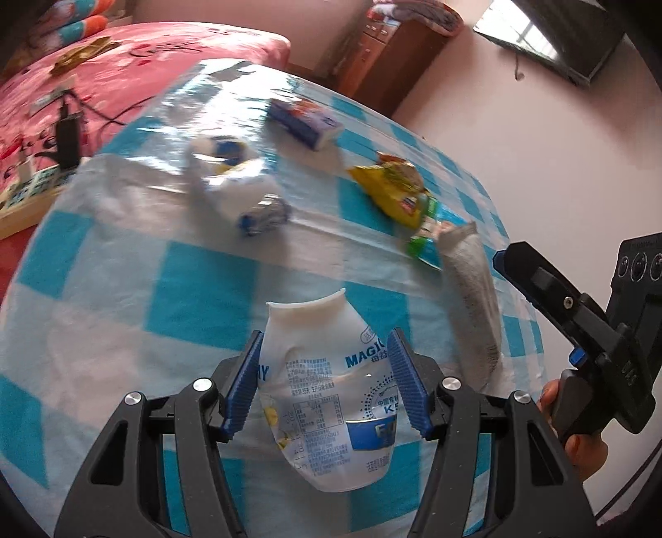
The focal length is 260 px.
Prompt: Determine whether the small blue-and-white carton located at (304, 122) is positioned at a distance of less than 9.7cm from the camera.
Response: no

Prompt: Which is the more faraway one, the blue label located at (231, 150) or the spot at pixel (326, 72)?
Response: spot at pixel (326, 72)

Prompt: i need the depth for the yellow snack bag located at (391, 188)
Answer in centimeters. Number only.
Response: 21.6

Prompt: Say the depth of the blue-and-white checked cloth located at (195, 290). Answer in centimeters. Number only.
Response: 12.1

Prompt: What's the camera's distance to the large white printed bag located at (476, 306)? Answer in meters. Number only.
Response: 0.162

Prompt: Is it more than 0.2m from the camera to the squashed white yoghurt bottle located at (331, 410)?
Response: no

